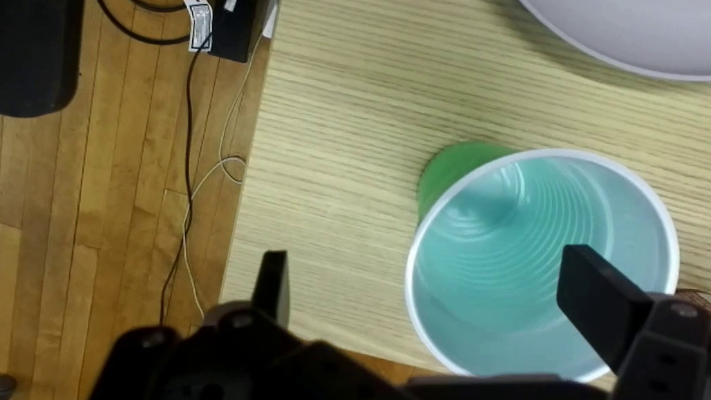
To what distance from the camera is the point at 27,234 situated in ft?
3.546

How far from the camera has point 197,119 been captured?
100.0 centimetres

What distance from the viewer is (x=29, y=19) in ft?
0.716

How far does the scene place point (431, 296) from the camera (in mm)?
212

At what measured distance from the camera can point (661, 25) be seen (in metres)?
0.261

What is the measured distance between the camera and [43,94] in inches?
8.94

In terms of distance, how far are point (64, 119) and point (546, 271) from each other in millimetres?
1045

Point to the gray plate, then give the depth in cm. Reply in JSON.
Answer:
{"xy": [643, 16], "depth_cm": 26.0}

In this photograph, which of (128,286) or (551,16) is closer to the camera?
(551,16)

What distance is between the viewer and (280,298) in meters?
0.129

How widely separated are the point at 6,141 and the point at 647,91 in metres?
1.155

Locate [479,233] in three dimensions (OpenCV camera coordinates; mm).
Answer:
(71, 20, 292)

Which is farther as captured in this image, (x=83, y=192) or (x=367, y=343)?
(x=83, y=192)

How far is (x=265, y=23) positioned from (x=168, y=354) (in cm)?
88.6

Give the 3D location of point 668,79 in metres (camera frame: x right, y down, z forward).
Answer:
(0.153, -0.059, 0.257)

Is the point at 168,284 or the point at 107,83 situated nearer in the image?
the point at 107,83

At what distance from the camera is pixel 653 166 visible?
0.288 meters

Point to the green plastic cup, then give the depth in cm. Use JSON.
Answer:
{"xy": [505, 258], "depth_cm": 26.4}

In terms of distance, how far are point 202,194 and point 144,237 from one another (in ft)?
0.556
